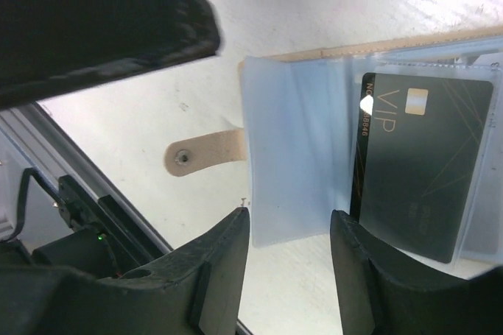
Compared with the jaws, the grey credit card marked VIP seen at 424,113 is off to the right.
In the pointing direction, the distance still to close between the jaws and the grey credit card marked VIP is 29 mm.
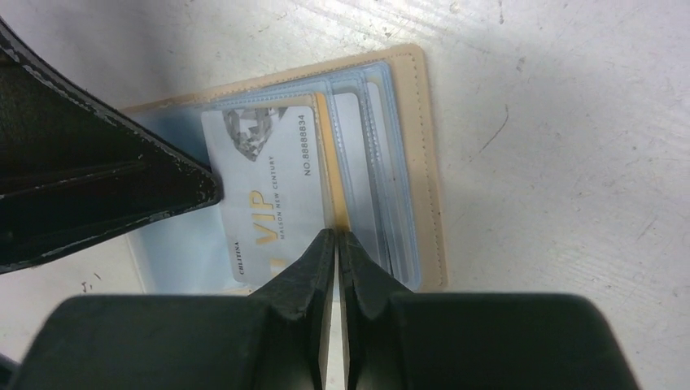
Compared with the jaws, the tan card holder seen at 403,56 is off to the right.
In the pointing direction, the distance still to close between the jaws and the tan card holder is 44 mm.
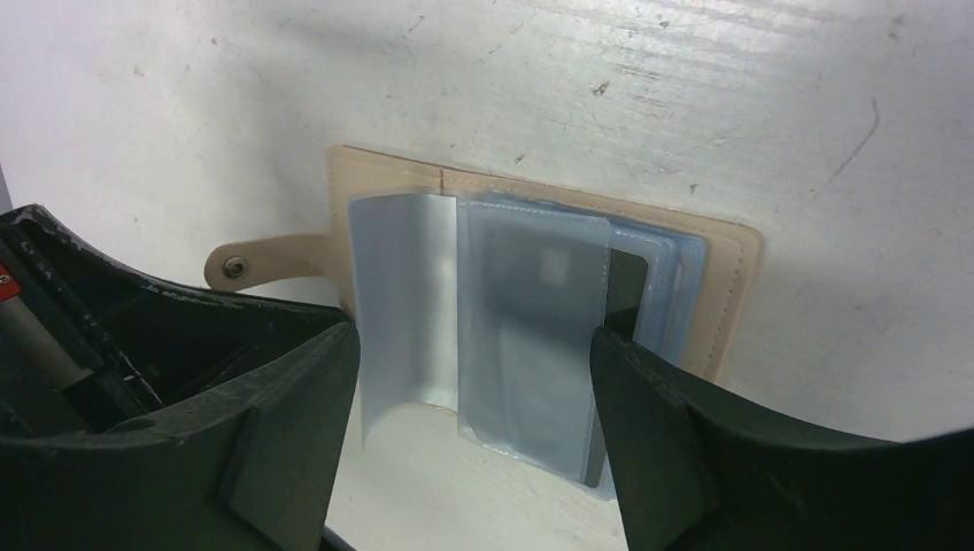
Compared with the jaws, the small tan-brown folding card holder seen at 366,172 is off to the left.
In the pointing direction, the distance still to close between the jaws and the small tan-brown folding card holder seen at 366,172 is 78 mm.
